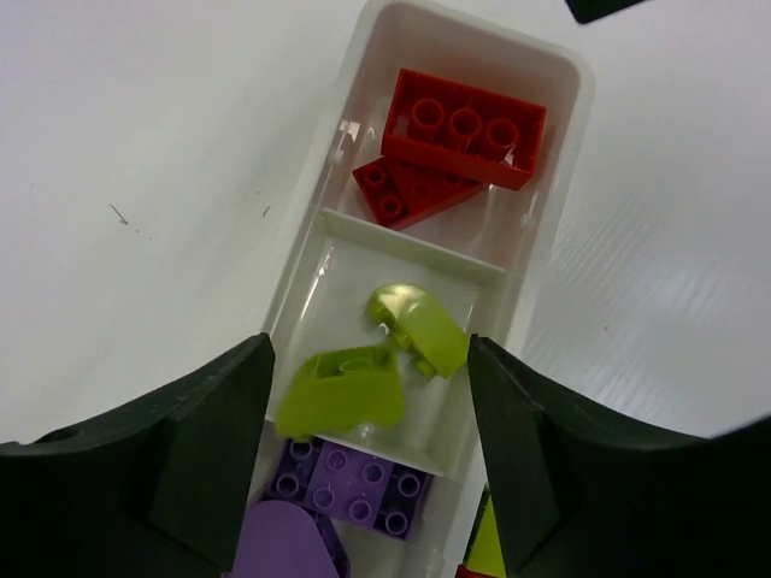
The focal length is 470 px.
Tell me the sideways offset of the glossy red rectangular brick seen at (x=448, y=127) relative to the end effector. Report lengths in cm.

3.2cm right.

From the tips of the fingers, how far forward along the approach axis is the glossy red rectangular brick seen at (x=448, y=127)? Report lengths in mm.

94mm.

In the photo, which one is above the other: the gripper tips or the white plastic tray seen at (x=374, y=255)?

The white plastic tray seen at (x=374, y=255).

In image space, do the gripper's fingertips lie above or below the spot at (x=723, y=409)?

Above.

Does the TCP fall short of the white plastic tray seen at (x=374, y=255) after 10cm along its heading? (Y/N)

N.

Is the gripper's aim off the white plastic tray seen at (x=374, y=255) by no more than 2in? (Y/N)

Y.

